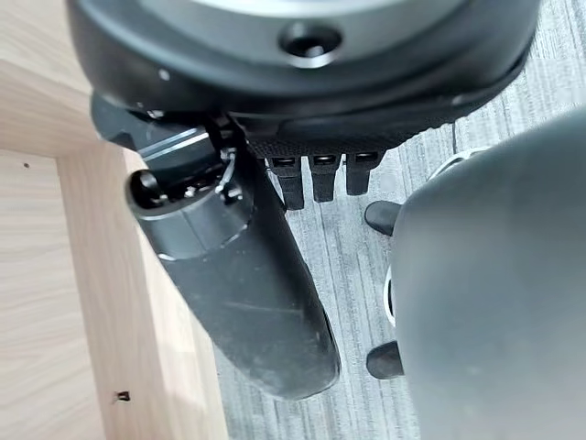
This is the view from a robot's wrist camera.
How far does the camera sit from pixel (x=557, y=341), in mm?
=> About 95mm.
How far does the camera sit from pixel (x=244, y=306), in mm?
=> About 70mm.
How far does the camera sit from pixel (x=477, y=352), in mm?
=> About 119mm.
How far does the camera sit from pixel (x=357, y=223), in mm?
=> About 575mm.
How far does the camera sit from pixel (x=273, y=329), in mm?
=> About 78mm.
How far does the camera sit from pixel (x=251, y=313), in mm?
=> About 72mm.
